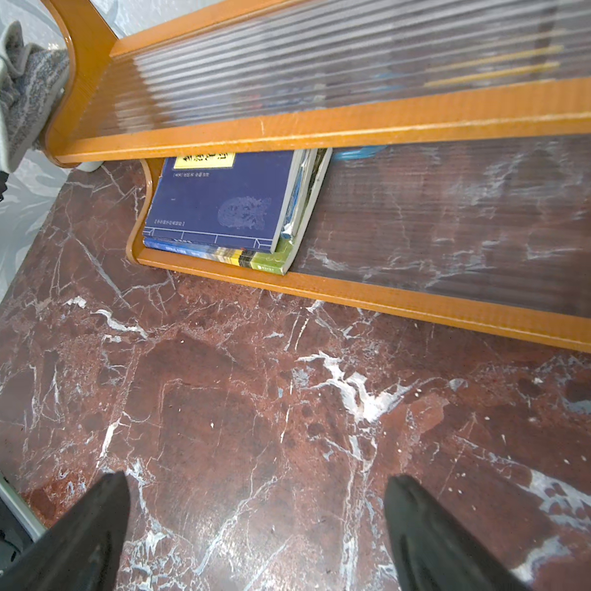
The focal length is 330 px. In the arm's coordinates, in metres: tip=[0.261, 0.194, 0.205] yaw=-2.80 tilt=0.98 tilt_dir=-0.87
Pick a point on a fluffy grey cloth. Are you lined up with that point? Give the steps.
Fluffy grey cloth: pixel (20, 72)
Spot straight below the gripper: (374, 472)
Gap right in the image ≈ -0.233 m
Gap up in the image ≈ 0.303 m
Image right, in the arm's axes = (cos(yaw), sin(yaw)) = (cos(-2.80), sin(-2.80)) = (-0.942, -0.335)
Image up, in the arm's axes = (-sin(yaw), cos(yaw)) = (0.335, -0.942)
Move = gap right * image right + gap up * image up = -0.233 * (-0.942, -0.335) + 0.303 * (0.335, -0.942) = (0.321, -0.207) m
New position = tip + move = (0.261, 0.194) + (0.321, -0.207) = (0.582, -0.013) m
Length of the move = sqrt(0.321^2 + (-0.207)^2) = 0.382 m
Lined up (within 0.02 m)? 0.382 >= 0.02, so no
